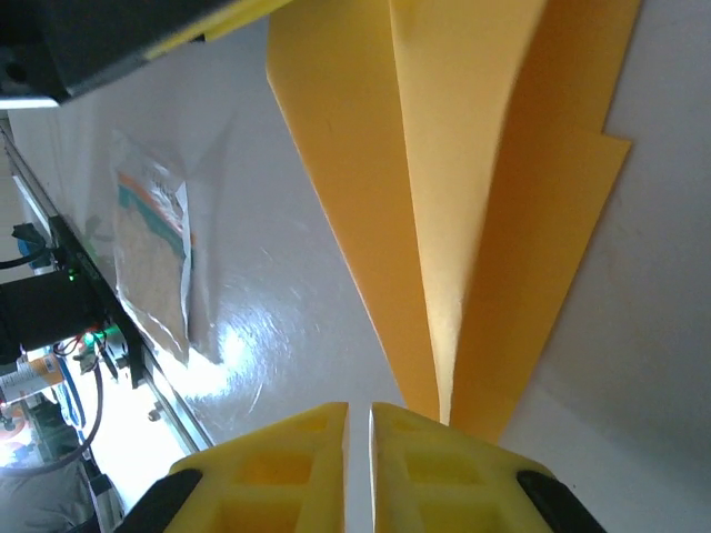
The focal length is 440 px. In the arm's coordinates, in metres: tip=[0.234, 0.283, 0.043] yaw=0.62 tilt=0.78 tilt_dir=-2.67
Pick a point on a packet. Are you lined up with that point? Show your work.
Packet: pixel (156, 255)
Going straight down, the gripper lands at: (429, 373)
Gap right in the picture ≈ -0.187 m
Gap up in the picture ≈ -0.016 m (as if seen from straight overhead; perspective puts the point's pixel above the landing spot)
Picture right, in the arm's axes = (cos(yaw), sin(yaw)) = (cos(0.62), sin(0.62)) = (0.814, 0.581)
Picture up, in the arm's axes = (-sin(yaw), cos(yaw)) = (-0.581, 0.814)
Move = gap right · picture right + gap up · picture up = -0.187 · (0.814, 0.581) + (-0.016) · (-0.581, 0.814) = (-0.143, -0.122) m
Goal = tip + move = (0.234, 0.283) + (-0.143, -0.122) = (0.091, 0.161) m
Distance to move = √((-0.143)² + (-0.122)²) = 0.188 m
Lined up (within 0.02 m)? 0.188 ≥ 0.02, so no
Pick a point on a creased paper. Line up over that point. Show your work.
Creased paper: pixel (467, 167)
Going straight down, the gripper lands at: (429, 373)
Gap right in the picture ≈ 0.004 m
Gap up in the picture ≈ 0.051 m
Picture right, in the arm's axes = (cos(yaw), sin(yaw)) = (cos(0.62), sin(0.62)) = (0.814, 0.581)
Picture up, in the arm's axes = (-sin(yaw), cos(yaw)) = (-0.581, 0.814)
Move = gap right · picture right + gap up · picture up = 0.004 · (0.814, 0.581) + 0.051 · (-0.581, 0.814) = (-0.026, 0.044) m
Goal = tip + move = (0.234, 0.283) + (-0.026, 0.044) = (0.208, 0.327) m
Distance to move = √((-0.026)² + 0.044²) = 0.051 m
Lined up already (within 0.02 m)? 0.051 ≥ 0.02, so no
